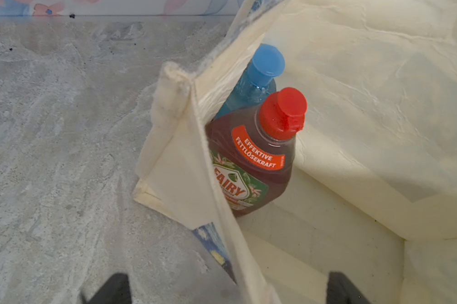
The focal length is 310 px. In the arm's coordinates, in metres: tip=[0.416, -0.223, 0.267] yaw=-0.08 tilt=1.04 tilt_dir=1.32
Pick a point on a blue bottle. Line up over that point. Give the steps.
Blue bottle: pixel (255, 86)
Where the gripper would land: (230, 284)
Error right in the image ≈ 0.054 m
Error up in the image ≈ 0.153 m
Image right, in the arm's axes = (cos(yaw), sin(yaw)) = (cos(-0.08), sin(-0.08)) = (0.997, -0.080)
Image up, in the arm's axes = (-sin(yaw), cos(yaw)) = (0.080, 0.997)
Move = error right · image right + error up · image up = 0.054 · (0.997, -0.080) + 0.153 · (0.080, 0.997) = (0.066, 0.148) m
Target = tip + move = (0.416, -0.223) + (0.066, 0.148) = (0.482, -0.075) m
Distance to move = √(0.066² + 0.148²) = 0.162 m
Lined up before the move (within 0.02 m)? 0.162 ≥ 0.02, so no
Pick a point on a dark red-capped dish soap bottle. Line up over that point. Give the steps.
Dark red-capped dish soap bottle: pixel (252, 137)
Where the gripper would land: (230, 284)
Error right in the image ≈ 0.042 m
Error up in the image ≈ 0.095 m
Image right, in the arm's axes = (cos(yaw), sin(yaw)) = (cos(-0.08), sin(-0.08)) = (0.997, -0.080)
Image up, in the arm's axes = (-sin(yaw), cos(yaw)) = (0.080, 0.997)
Move = error right · image right + error up · image up = 0.042 · (0.997, -0.080) + 0.095 · (0.080, 0.997) = (0.049, 0.091) m
Target = tip + move = (0.416, -0.223) + (0.049, 0.091) = (0.465, -0.132) m
Distance to move = √(0.049² + 0.091²) = 0.103 m
Lined up before the move (within 0.02 m)? 0.103 ≥ 0.02, so no
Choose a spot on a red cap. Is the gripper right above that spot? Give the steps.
Red cap: pixel (283, 108)
Where the gripper would land: (230, 284)
Error right in the image ≈ 0.050 m
Error up in the image ≈ 0.098 m
Image right, in the arm's axes = (cos(yaw), sin(yaw)) = (cos(-0.08), sin(-0.08)) = (0.997, -0.080)
Image up, in the arm's axes = (-sin(yaw), cos(yaw)) = (0.080, 0.997)
Move = error right · image right + error up · image up = 0.050 · (0.997, -0.080) + 0.098 · (0.080, 0.997) = (0.058, 0.094) m
Target = tip + move = (0.416, -0.223) + (0.058, 0.094) = (0.474, -0.129) m
Distance to move = √(0.058² + 0.094²) = 0.110 m
Lined up (within 0.02 m)? 0.110 ≥ 0.02, so no
